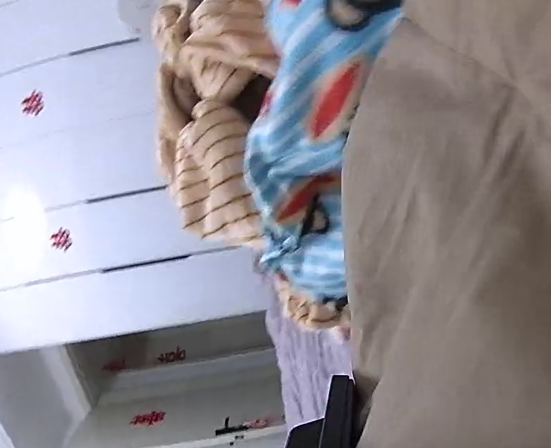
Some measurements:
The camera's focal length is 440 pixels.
camera-to-white wardrobe at (x=61, y=186) distance - 2.04 m
the surface at (x=226, y=379) camera depth - 3.19 m
closer one (the surface at (x=37, y=135), the surface at (x=122, y=405)) - the surface at (x=37, y=135)
